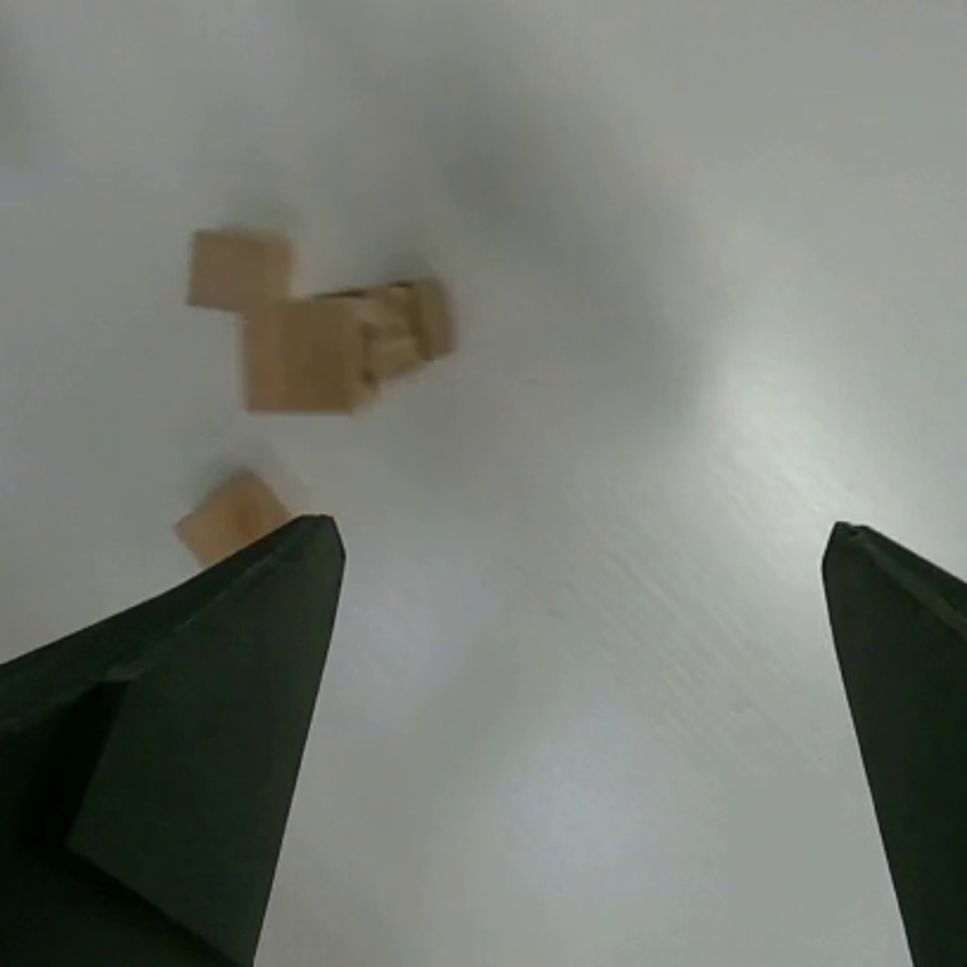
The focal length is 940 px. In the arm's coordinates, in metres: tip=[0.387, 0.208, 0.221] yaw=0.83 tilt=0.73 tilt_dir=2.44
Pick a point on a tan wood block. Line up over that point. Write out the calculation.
Tan wood block: pixel (304, 344)
Going straight down, the gripper lands at: (605, 388)
Error right in the image: about -0.075 m
Error up in the image: about 0.027 m
Image right, in the arm's axes = (cos(yaw), sin(yaw)) = (cos(0.83), sin(0.83)) = (0.675, 0.738)
Image up, in the arm's axes = (-sin(yaw), cos(yaw)) = (-0.738, 0.675)
Move = error right * image right + error up * image up = -0.075 * (0.675, 0.738) + 0.027 * (-0.738, 0.675) = (-0.071, -0.037) m
New position = tip + move = (0.387, 0.208) + (-0.071, -0.037) = (0.316, 0.171) m
Distance to move = sqrt((-0.071)^2 + (-0.037)^2) = 0.080 m
Lined up before the move (within 0.02 m)? 0.080 >= 0.02, so no
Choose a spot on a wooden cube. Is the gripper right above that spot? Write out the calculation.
Wooden cube: pixel (240, 269)
Going straight down, the gripper lands at: (605, 388)
Error right in the image: about -0.140 m
Error up in the image: about 0.049 m
Image right, in the arm's axes = (cos(yaw), sin(yaw)) = (cos(0.83), sin(0.83)) = (0.675, 0.738)
Image up, in the arm's axes = (-sin(yaw), cos(yaw)) = (-0.738, 0.675)
Move = error right * image right + error up * image up = -0.140 * (0.675, 0.738) + 0.049 * (-0.738, 0.675) = (-0.131, -0.070) m
New position = tip + move = (0.387, 0.208) + (-0.131, -0.070) = (0.256, 0.138) m
Distance to move = sqrt((-0.131)^2 + (-0.070)^2) = 0.149 m
Lined up (within 0.02 m)? 0.149 >= 0.02, so no
